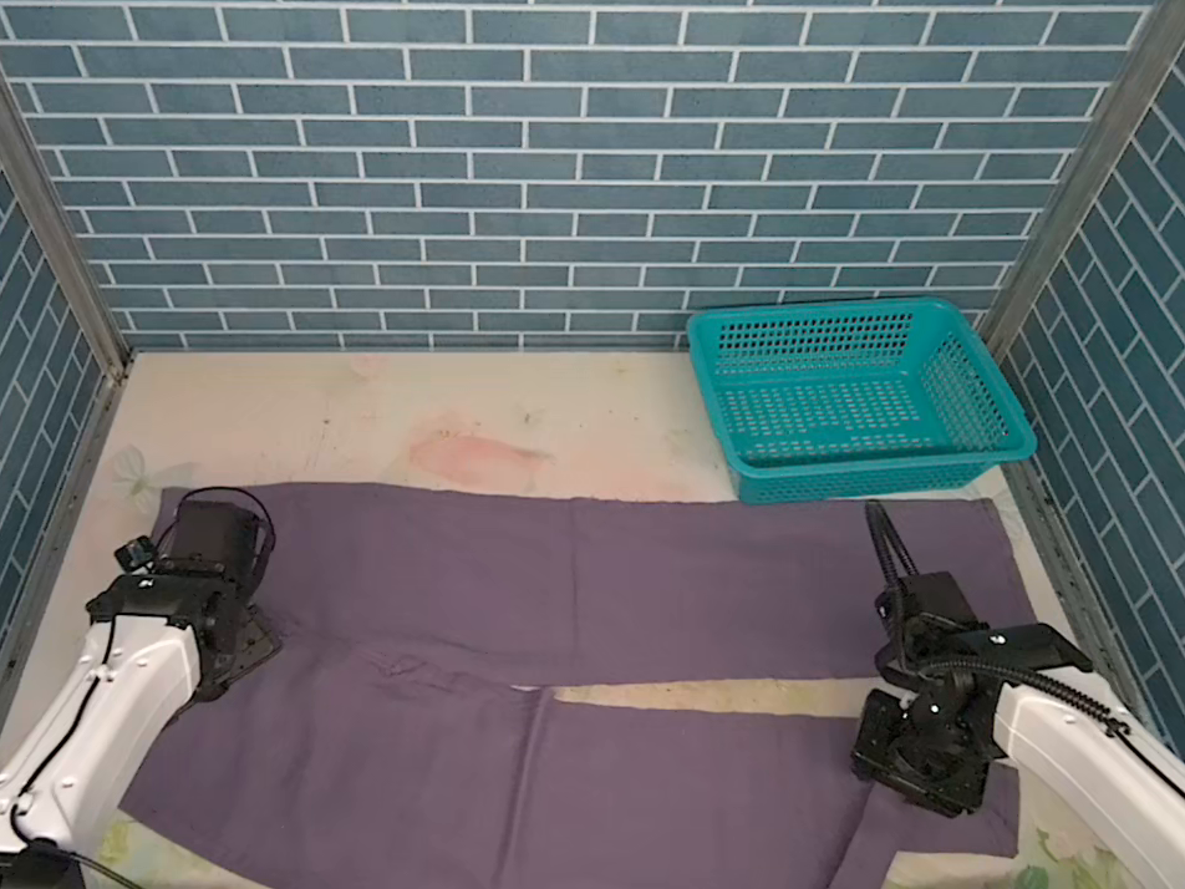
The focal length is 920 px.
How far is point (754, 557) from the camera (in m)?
1.03
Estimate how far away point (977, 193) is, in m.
1.08
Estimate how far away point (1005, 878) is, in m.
0.82
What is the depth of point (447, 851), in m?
0.82
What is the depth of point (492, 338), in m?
1.26
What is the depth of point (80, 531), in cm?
106.2
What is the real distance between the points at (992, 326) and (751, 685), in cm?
63.3
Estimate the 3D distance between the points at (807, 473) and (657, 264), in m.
0.33
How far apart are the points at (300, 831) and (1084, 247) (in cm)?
107.1
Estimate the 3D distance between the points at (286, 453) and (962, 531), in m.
0.81
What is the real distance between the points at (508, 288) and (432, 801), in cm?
63.4
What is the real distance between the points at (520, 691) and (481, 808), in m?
0.12
